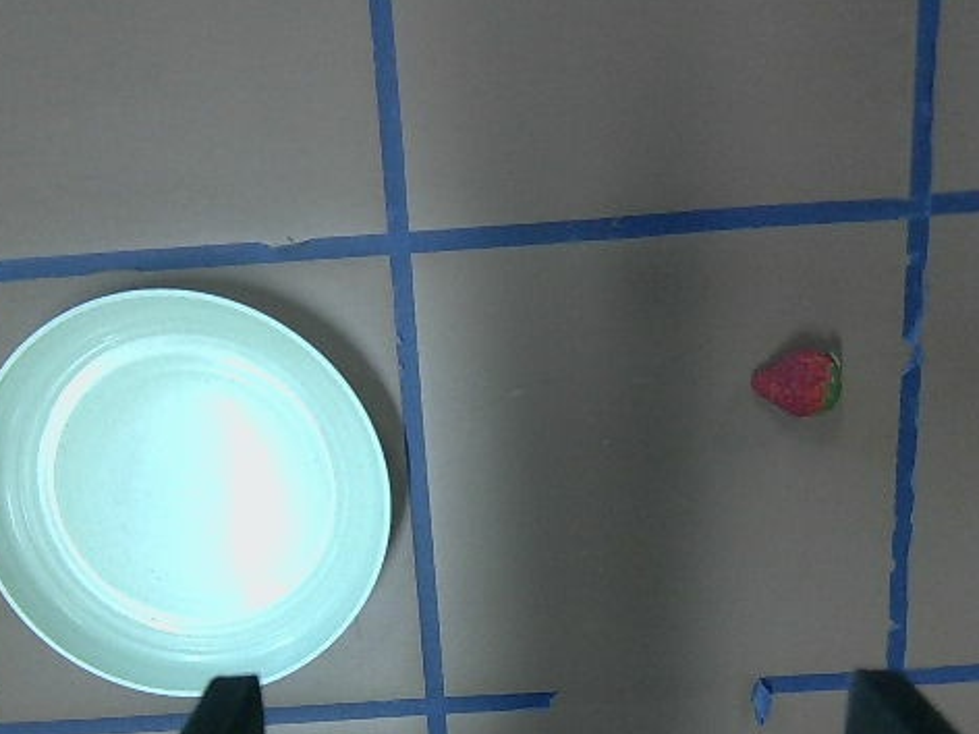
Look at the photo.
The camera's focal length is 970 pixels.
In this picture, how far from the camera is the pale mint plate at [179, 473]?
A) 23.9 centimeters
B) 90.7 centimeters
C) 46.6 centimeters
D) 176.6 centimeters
C
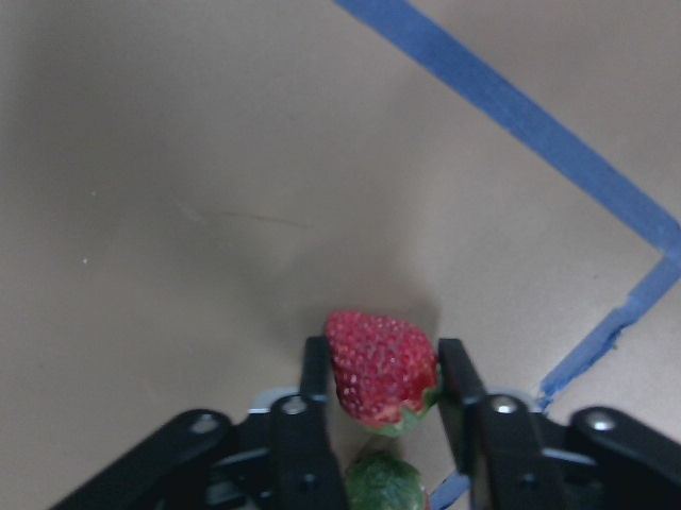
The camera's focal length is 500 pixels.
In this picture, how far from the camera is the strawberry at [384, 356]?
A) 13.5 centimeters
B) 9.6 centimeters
A
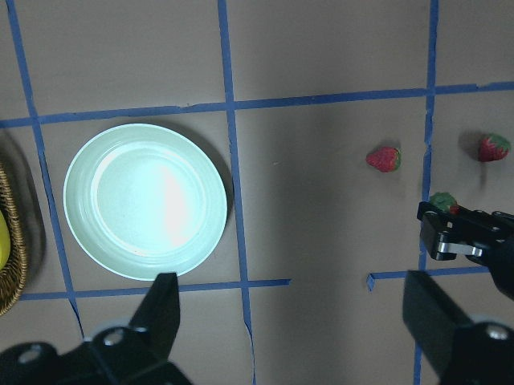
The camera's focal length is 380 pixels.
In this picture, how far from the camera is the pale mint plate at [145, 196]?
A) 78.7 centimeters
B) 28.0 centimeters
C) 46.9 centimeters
C
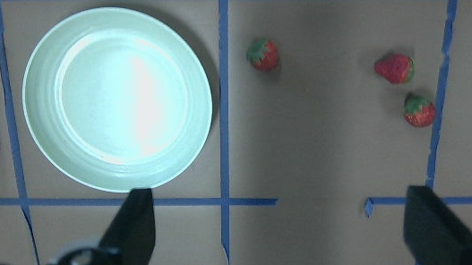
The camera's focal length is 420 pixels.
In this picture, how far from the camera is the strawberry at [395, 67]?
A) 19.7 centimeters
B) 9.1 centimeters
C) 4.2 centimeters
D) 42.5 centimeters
D
